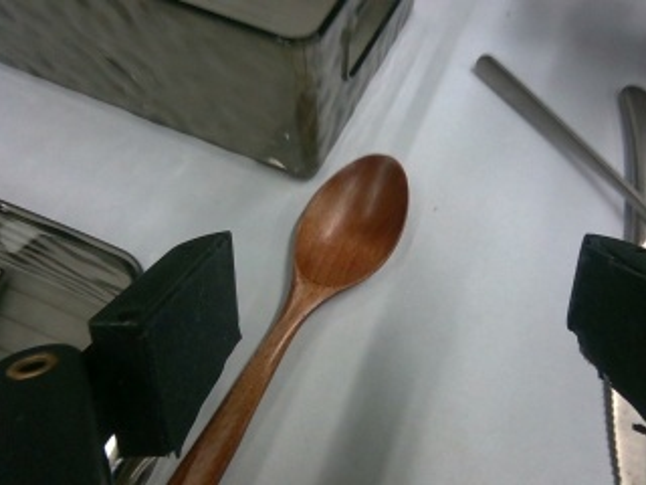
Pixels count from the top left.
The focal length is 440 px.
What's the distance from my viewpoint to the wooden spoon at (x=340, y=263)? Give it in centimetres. 18.0
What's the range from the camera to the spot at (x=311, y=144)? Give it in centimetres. 19.0
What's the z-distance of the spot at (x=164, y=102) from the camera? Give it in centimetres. 20.3
